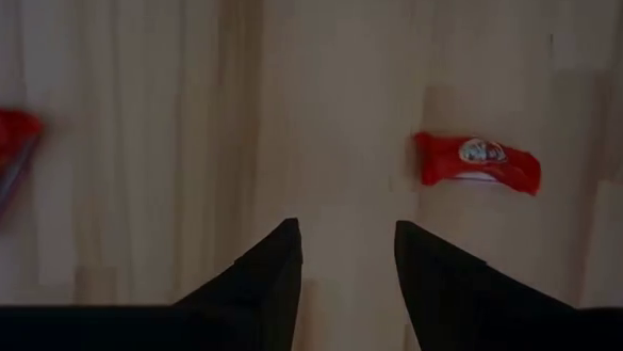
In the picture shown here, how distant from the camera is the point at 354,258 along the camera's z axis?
0.243m

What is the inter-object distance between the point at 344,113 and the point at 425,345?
170mm

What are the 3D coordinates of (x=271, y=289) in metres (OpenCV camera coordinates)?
(-0.007, 0.021, 0.064)

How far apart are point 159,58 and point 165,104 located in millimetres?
29

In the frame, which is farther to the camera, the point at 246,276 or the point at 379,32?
the point at 379,32

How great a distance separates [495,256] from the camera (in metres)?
0.249

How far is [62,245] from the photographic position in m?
0.230

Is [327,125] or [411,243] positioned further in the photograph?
[327,125]

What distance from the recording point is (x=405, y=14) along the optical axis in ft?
0.742

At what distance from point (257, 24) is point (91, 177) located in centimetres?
14.6

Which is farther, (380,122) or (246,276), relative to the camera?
(380,122)

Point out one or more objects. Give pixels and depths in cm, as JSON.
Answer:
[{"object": "red bar", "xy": [478, 163], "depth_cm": 22.1}]

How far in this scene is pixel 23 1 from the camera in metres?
0.213

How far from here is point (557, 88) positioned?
0.780 feet

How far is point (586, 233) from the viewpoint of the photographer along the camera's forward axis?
25.2 cm

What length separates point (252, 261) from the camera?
0.076m

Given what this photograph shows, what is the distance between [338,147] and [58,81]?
182 mm

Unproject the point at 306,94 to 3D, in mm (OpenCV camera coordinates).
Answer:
(-3, -53, 228)
